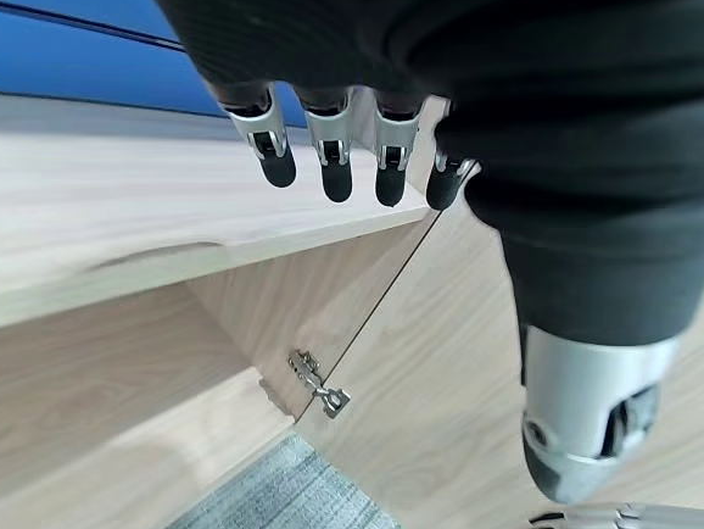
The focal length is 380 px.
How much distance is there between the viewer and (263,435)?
0.49 m

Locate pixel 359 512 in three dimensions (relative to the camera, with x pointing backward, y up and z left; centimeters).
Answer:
(-51.3, -34.9, -1.1)

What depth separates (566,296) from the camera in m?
0.07

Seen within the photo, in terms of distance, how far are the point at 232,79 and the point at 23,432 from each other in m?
0.47

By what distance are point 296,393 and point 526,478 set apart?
301 millimetres

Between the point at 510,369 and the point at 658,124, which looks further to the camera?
the point at 510,369

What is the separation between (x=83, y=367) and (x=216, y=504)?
9.08 inches

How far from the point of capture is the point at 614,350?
0.07m

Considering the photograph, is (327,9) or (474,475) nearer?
(327,9)

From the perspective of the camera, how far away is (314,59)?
84mm

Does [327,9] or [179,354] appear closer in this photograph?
[327,9]

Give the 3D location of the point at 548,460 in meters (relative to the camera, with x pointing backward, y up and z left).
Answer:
(-0.092, -0.049, -0.050)

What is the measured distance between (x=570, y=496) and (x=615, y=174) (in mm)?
88

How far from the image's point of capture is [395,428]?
45.8cm

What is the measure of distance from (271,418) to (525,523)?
0.34 meters

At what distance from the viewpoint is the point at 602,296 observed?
0.07 meters

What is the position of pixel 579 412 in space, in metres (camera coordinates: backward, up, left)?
(-0.081, -0.033, -0.050)

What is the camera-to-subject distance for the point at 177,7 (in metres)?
0.07

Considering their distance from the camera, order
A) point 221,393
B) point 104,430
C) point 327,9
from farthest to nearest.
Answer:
point 221,393, point 104,430, point 327,9

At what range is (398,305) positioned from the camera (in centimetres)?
40.8

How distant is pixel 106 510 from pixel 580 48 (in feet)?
1.63

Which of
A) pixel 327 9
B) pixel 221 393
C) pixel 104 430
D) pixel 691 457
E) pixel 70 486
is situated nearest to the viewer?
pixel 327 9

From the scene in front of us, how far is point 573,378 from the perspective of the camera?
0.08 metres
